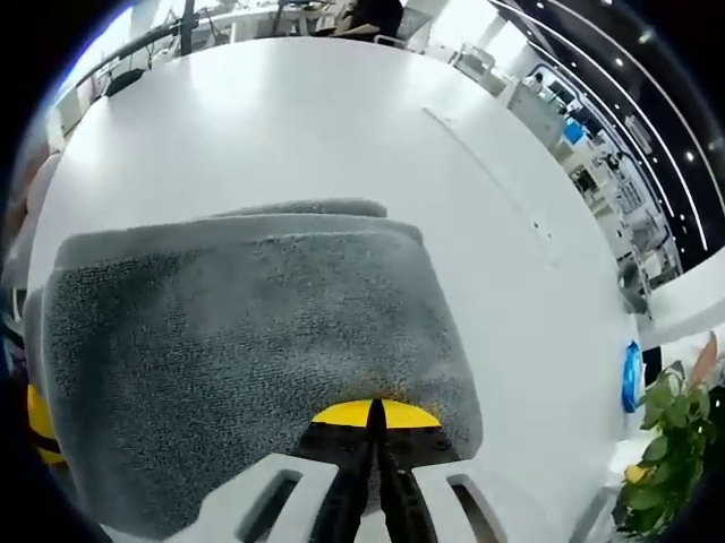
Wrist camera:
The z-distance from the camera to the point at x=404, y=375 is 0.113 m.
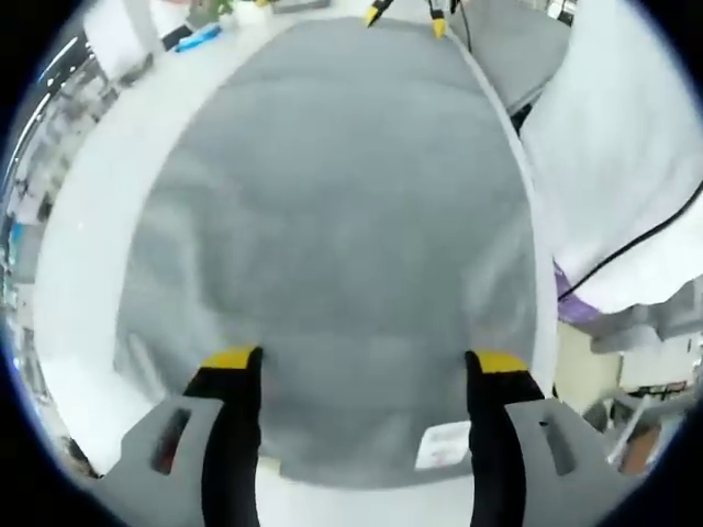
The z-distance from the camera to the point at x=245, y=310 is 0.122 m.
